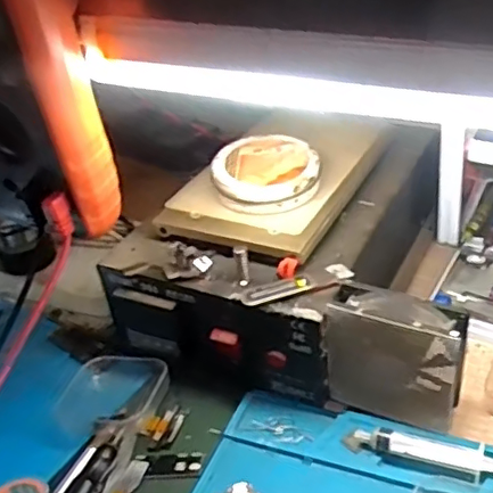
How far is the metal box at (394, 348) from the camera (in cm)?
40.9
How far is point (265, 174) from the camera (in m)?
0.451
